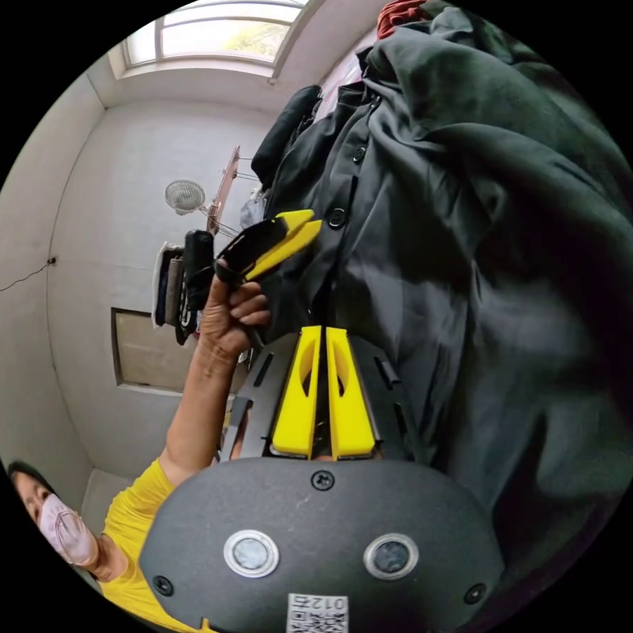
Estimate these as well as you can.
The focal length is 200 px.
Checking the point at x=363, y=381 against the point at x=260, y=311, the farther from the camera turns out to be the point at x=260, y=311.
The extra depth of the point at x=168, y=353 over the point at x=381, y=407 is 182.3 centimeters.
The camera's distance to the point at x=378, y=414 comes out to 6.6 centimeters.
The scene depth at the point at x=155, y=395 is 181.5 centimeters.
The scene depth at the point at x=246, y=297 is 20.5 centimeters.
